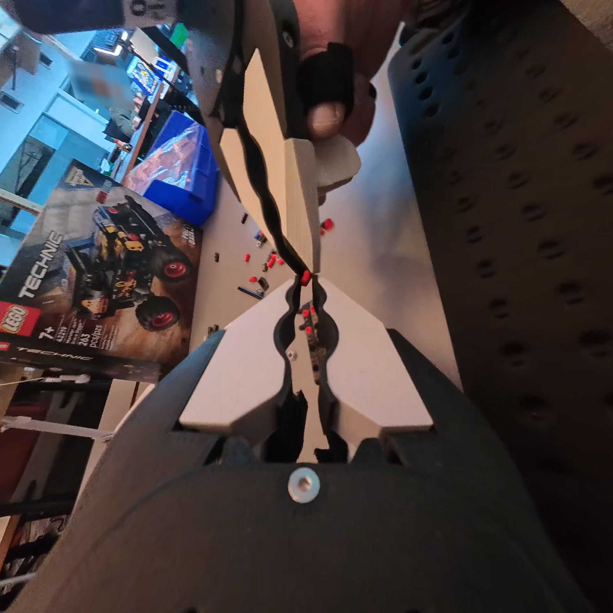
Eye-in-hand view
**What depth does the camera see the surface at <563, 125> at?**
Estimated at 12.6 cm.

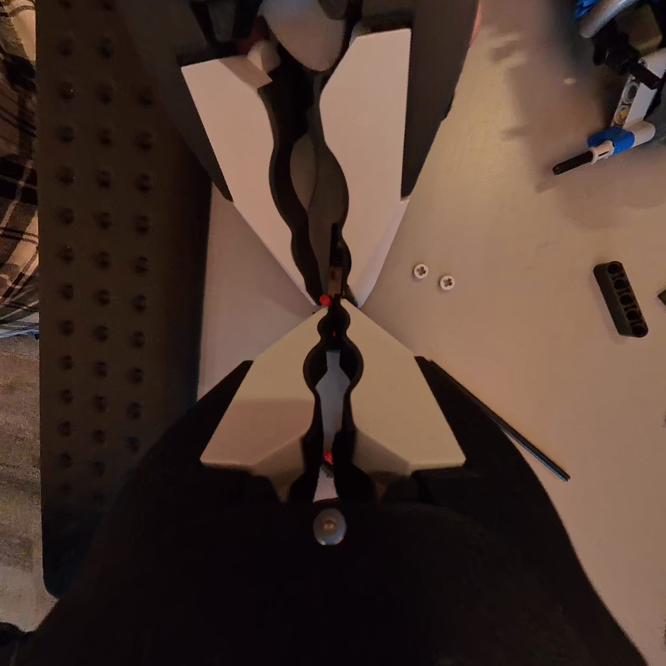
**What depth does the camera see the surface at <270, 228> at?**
Estimated at 11.5 cm.

